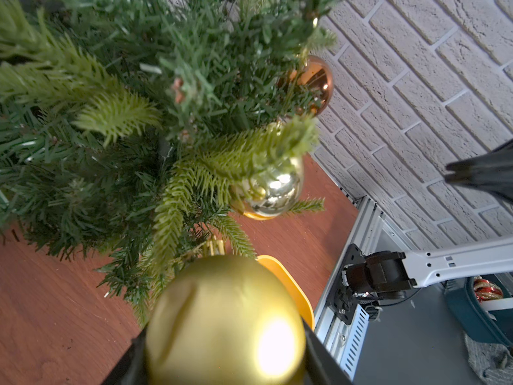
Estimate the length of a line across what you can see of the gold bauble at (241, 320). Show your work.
Actual size ≈ 5.2 cm
Edge pixels: (150, 320), (301, 320)
Size in the image = 301 - 150 = 151 px
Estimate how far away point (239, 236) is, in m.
0.211
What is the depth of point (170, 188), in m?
0.116
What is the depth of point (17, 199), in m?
0.137
